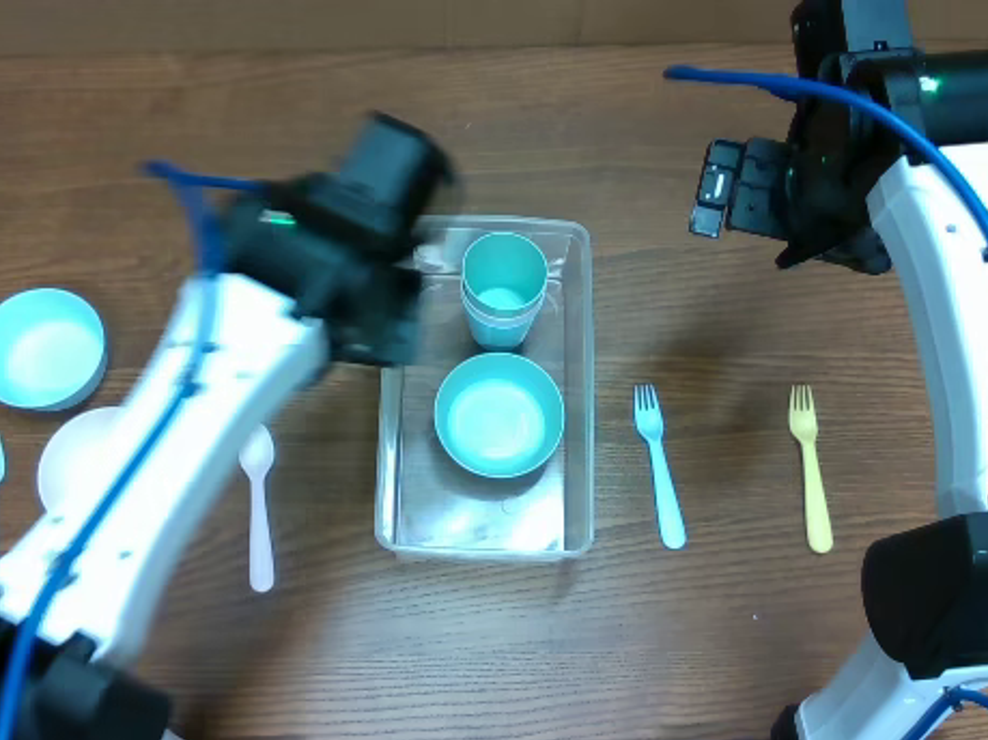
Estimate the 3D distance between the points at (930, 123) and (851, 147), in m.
0.040
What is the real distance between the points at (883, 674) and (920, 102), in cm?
31.5
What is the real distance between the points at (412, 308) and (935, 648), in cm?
36.5
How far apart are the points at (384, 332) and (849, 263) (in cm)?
32.8
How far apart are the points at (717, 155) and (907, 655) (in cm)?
36.4
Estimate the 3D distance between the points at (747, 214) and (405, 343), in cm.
25.0
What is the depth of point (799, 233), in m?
0.665
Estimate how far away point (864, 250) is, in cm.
67.0
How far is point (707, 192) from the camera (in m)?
0.695
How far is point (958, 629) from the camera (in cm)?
46.7
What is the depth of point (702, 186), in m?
0.695
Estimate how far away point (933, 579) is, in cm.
46.1
